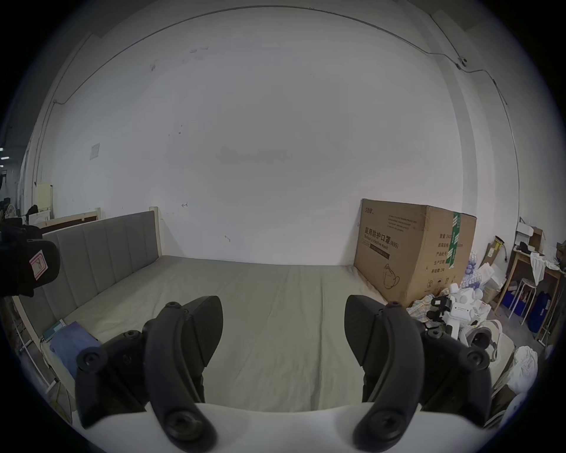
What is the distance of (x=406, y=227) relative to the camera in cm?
63.0

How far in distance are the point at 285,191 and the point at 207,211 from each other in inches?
21.67

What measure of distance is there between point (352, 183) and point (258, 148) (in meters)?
0.666

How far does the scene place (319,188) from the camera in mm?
1061

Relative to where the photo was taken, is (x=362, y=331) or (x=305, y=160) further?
(x=305, y=160)

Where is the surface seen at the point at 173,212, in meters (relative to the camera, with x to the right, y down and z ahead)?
(-0.801, -0.105, 1.061)

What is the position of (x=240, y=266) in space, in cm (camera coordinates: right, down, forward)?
(-28.1, 26.0, 105.8)

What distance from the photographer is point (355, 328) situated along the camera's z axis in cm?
8.5

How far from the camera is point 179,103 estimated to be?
2.960 ft

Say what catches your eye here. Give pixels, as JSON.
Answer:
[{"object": "blue cloth", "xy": [73, 340]}]

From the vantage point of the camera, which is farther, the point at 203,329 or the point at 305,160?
the point at 305,160

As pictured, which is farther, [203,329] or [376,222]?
[376,222]

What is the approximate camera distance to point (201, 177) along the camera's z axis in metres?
1.025

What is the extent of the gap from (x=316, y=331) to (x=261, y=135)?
111.1 centimetres

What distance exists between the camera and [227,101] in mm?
925

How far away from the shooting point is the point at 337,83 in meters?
0.901

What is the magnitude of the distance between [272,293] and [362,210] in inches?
32.23

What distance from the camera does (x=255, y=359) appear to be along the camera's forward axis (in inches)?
15.17
